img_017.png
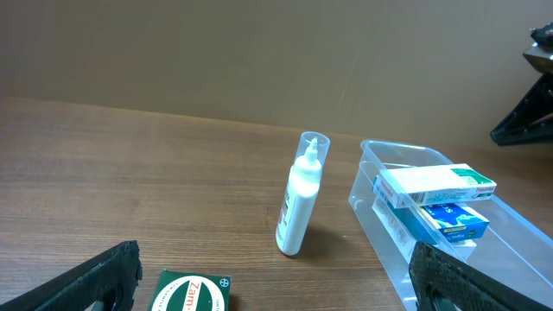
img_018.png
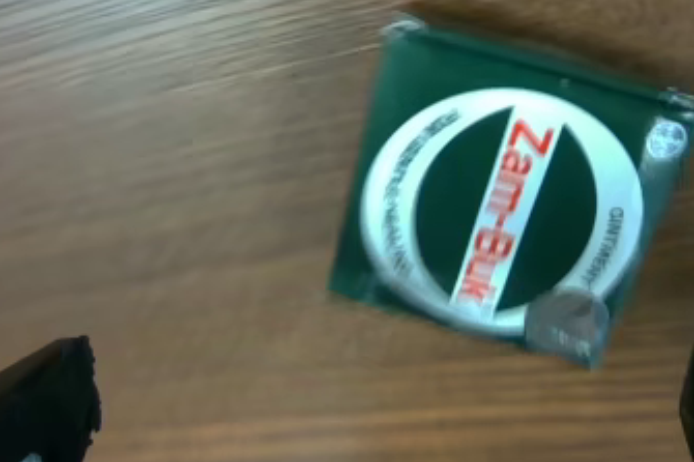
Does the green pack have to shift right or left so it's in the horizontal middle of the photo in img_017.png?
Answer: right
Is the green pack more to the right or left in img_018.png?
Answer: right
